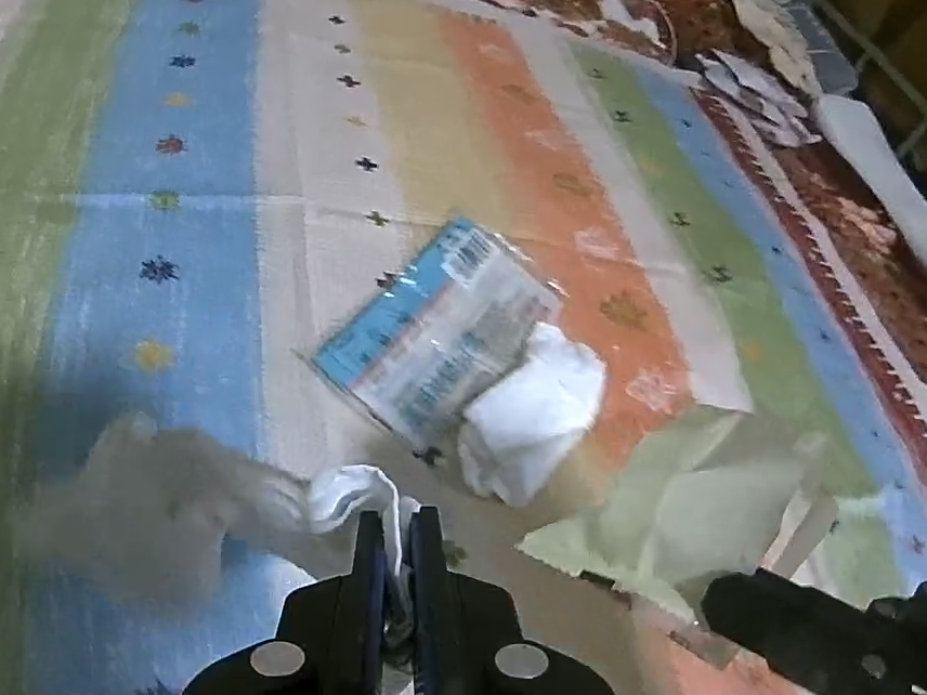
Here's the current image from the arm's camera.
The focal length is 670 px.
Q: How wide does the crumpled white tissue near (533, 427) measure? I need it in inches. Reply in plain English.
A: The estimated width of the crumpled white tissue near (533, 427) is 2.4 inches.
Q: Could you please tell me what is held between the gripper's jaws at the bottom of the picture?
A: It is a piece of thin, crumpled white material that looks like tissue or cloth.
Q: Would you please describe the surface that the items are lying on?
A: They are lying on a fabric with colourful stripes and small printed motifs.
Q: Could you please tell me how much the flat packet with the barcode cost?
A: Sorry, the photo can't tell me its price.
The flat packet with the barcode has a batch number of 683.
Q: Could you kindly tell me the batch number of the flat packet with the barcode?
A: Its batch number is 683.
